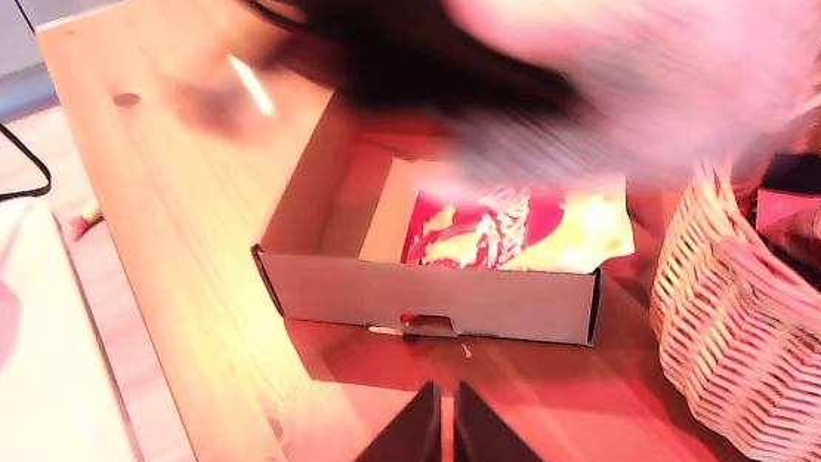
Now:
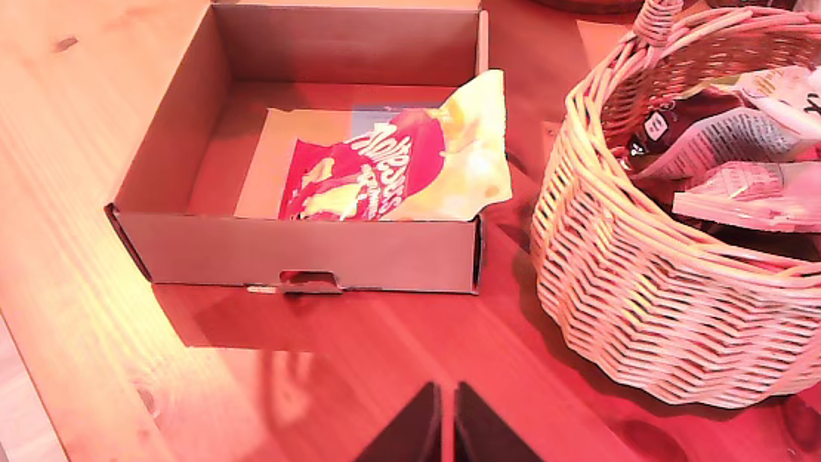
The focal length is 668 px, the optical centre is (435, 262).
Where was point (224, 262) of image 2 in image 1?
[351, 303]
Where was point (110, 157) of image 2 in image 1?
[250, 201]
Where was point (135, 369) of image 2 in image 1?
[266, 398]
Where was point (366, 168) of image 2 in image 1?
[486, 217]
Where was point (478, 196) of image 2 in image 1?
[599, 249]
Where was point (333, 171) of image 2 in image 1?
[454, 219]
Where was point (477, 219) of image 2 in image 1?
[597, 272]
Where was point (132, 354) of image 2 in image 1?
[263, 384]
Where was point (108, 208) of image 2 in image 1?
[254, 248]
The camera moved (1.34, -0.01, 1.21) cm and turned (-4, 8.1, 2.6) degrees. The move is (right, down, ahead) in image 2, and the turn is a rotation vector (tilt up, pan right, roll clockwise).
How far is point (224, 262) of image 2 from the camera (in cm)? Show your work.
Same point in image 1: (351, 303)
Lens distortion: small
Without the rotation = (351, 303) rotated by (4, -8.1, -2.6) degrees = (254, 263)
Shift in x = 254 - 224 = 30 px
Pixels from centre = 254 - 435 = -181 px
Depth = (focal length * move right - pixels from centre * move ahead) / shift = (668 * 1.34 - (-181) * 1.21) / 30 = (895.12 - (-219.01)) / 30 = 1114.13 / 30 = 37.1 cm
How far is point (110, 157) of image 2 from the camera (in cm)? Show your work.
Same point in image 1: (250, 201)
Lens distortion: small
Without the rotation = (250, 201) rotated by (4, -8.1, -2.6) degrees = (137, 160)
Shift in x = 137 - 110 = 27 px
Pixels from centre = 137 - 435 = -298 px
Depth = (focal length * move right - pixels from centre * move ahead) / shift = (668 * 1.34 - (-298) * 1.21) / 27 = (895.12 - (-360.58)) / 27 = 1255.7 / 27 = 46.5 cm
